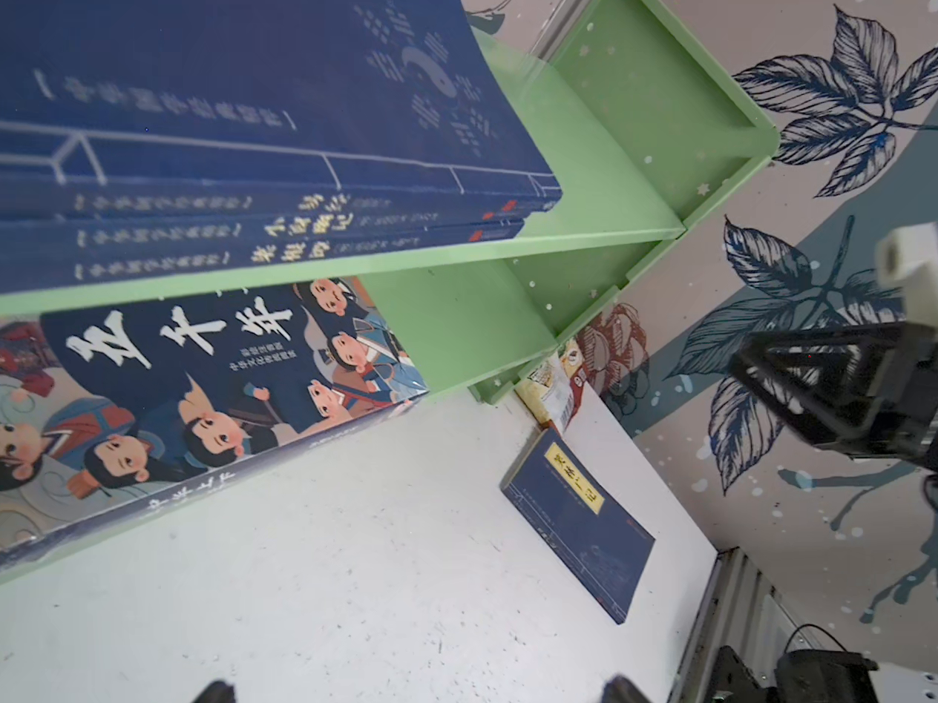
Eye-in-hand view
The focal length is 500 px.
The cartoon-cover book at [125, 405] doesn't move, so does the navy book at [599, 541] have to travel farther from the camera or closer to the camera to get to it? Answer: Closer
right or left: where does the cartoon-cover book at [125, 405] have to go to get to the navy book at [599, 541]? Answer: Right
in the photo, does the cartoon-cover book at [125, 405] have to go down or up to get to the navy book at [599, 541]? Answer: Down
